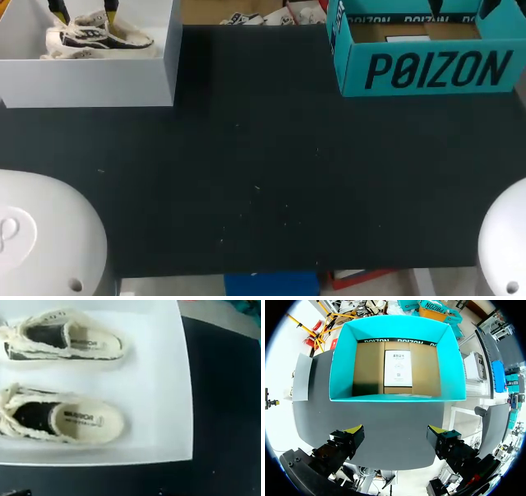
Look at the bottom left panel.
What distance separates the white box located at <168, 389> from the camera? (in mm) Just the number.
308
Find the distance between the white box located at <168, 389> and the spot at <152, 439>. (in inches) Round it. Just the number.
4
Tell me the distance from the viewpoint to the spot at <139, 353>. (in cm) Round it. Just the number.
37
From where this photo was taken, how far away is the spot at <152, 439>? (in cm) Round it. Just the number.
35
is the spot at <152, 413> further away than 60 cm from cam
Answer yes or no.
no
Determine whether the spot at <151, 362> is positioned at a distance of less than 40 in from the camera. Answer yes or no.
yes
